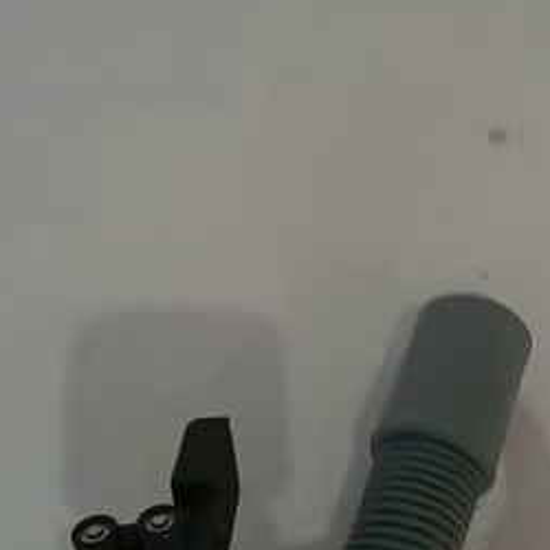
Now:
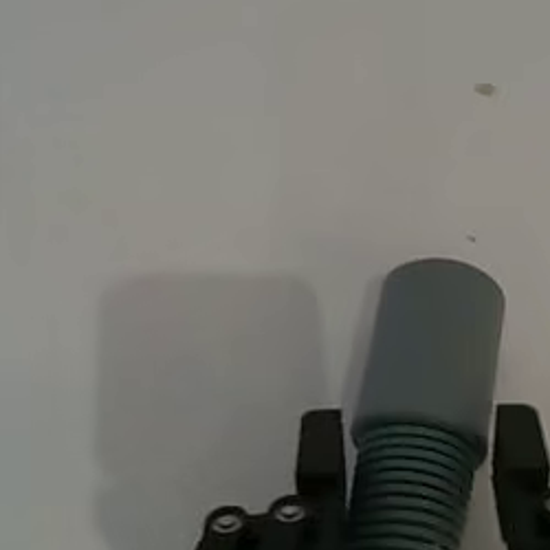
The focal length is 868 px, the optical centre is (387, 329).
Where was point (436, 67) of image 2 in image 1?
[452, 112]
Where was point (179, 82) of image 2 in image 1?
[209, 115]
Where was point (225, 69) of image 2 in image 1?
[253, 104]
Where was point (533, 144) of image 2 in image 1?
[541, 189]
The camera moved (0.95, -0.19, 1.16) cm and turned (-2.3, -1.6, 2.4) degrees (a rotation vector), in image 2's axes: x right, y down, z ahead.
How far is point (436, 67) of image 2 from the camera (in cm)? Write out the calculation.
Same point in image 1: (452, 112)
Lens distortion: small
With the camera's turn undone = (452, 112) rotated by (2.3, 1.6, -2.4) degrees = (467, 71)
Parallax in x = 467 - 436 = 31 px
Pixels from centre = 467 - 387 = 80 px
Depth = (focal length * move right - pixels from centre * move ahead) / parallax = (868 * 0.95 - 80 * 1.16) / 31 = (824.6 - 92.8) / 31 = 731.8 / 31 = 23.6 cm
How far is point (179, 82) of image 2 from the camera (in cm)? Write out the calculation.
Same point in image 1: (209, 115)
Lens distortion: small
With the camera's turn undone = (209, 115) rotated by (2.3, 1.6, -2.4) degrees = (223, 86)
Parallax in x = 223 - 179 = 44 px
Pixels from centre = 223 - 387 = -164 px
Depth = (focal length * move right - pixels from centre * move ahead) / parallax = (868 * 0.95 - (-164) * 1.16) / 44 = (824.6 - (-190.24)) / 44 = 1014.84 / 44 = 23.1 cm
